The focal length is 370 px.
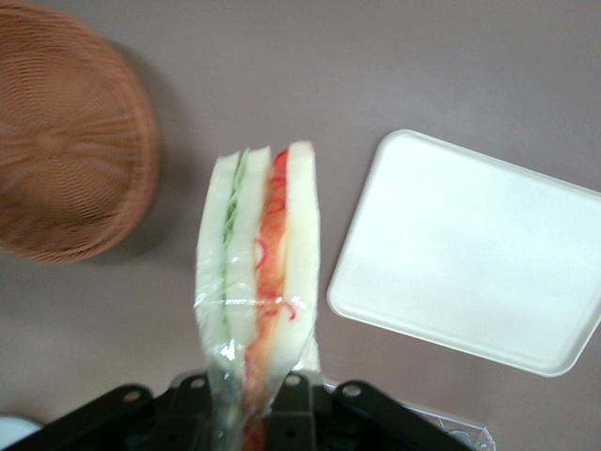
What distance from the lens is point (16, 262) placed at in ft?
1.69

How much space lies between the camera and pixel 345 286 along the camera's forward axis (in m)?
0.51

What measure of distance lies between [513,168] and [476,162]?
4.9 centimetres

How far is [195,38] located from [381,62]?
8.97 inches

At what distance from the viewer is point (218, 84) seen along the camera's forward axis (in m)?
0.45

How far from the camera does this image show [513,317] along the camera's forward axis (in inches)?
20.38

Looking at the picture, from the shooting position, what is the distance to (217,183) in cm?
15.8

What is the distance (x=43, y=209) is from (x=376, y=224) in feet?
1.46

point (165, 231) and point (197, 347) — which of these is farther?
point (197, 347)

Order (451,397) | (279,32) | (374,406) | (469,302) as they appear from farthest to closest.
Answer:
(451,397) → (469,302) → (279,32) → (374,406)

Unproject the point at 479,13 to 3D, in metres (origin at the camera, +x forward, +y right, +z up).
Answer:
(0.427, 0.208, 0.256)

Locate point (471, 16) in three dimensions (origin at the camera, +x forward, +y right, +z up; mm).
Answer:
(428, 199, 253)

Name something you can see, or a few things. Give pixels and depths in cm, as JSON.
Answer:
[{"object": "cream tray", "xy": [470, 255], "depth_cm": 49.7}, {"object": "round reddish-brown wicker basket", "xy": [66, 141], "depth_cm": 46.3}, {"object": "sandwich", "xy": [258, 272], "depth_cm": 13.5}]

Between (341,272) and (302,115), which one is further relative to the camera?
(341,272)

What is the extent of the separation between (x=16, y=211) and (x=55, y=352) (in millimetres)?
223

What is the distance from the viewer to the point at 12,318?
21.17 inches

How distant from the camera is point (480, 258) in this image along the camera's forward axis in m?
0.50

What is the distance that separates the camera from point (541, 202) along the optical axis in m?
0.48
